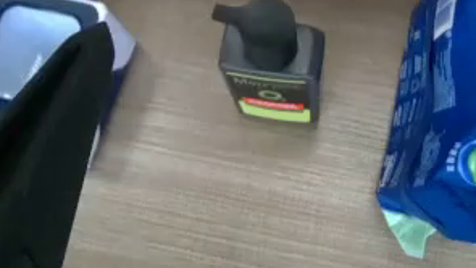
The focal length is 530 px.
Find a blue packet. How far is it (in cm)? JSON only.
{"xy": [444, 163], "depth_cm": 28.8}
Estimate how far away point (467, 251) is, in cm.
36.5
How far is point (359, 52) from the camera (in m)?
0.426
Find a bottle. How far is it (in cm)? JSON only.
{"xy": [271, 47], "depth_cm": 29.5}
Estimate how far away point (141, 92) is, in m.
0.421
